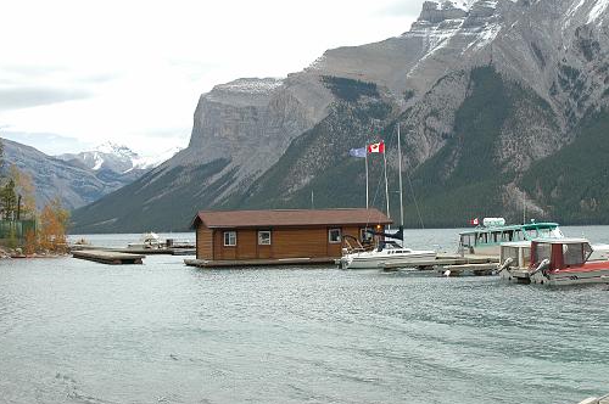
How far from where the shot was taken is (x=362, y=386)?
24.6 meters

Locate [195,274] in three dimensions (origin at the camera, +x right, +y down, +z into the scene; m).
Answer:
(-9.58, 6.38, 77.87)

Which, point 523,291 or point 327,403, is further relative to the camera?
point 523,291

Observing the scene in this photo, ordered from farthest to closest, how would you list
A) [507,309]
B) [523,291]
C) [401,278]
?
[401,278] → [523,291] → [507,309]

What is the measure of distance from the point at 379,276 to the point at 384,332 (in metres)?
34.1

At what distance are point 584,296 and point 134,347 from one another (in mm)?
27138

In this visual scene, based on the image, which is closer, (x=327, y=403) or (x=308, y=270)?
(x=327, y=403)

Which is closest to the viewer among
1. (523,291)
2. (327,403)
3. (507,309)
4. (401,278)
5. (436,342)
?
(327,403)

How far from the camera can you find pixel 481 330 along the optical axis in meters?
35.1

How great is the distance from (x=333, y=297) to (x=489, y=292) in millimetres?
9476

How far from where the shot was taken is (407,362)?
28.2 metres

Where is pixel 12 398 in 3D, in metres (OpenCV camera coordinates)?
(-7.97, 5.38, 24.44)

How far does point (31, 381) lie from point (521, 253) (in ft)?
138

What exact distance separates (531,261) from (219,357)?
3279cm

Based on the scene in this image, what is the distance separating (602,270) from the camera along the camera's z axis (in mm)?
55483

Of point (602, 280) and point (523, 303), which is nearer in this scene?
point (523, 303)

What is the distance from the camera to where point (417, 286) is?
194 feet

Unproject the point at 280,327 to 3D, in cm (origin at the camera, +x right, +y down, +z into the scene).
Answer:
(-102, 545, 3812)

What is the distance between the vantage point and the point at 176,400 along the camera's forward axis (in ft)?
77.2

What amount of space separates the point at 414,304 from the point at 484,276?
71.9ft

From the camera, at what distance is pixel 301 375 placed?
26.6m

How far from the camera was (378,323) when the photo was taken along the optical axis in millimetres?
38641

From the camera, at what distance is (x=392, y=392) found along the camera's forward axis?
2362 cm
